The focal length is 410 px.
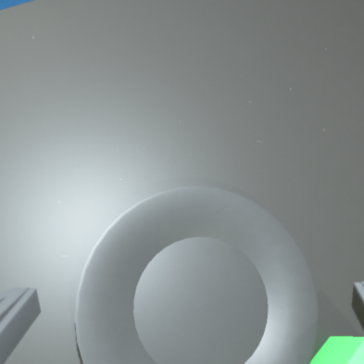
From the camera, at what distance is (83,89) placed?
44.2cm

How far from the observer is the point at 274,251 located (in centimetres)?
41.4

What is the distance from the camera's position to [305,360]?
1.239ft

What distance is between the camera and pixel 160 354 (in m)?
0.366

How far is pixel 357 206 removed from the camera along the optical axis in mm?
469

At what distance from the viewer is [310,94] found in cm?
50.9

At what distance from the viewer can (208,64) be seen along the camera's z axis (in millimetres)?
488

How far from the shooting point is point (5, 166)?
15.69 inches

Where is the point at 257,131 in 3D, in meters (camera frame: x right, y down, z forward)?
(0.090, -0.059, 0.473)

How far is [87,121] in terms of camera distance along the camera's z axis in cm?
43.1

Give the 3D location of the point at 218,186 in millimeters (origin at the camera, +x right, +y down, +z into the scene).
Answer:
(41, 5, 438)
